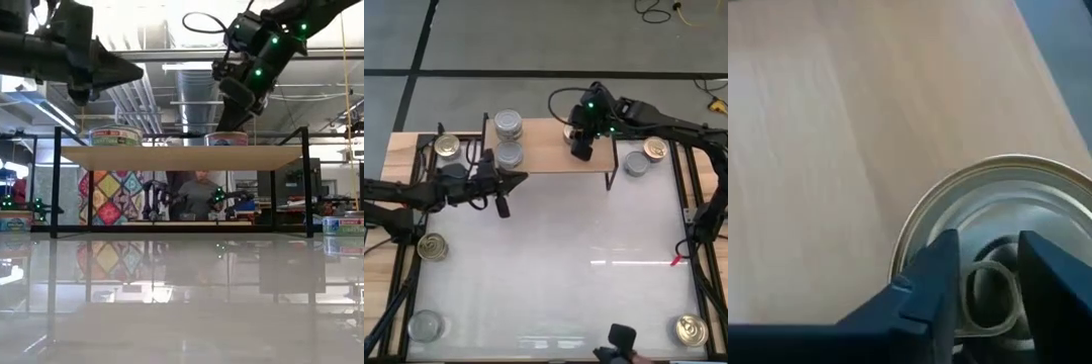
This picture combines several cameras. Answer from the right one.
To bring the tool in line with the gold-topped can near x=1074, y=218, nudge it right.
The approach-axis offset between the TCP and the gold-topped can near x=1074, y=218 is 6 mm.
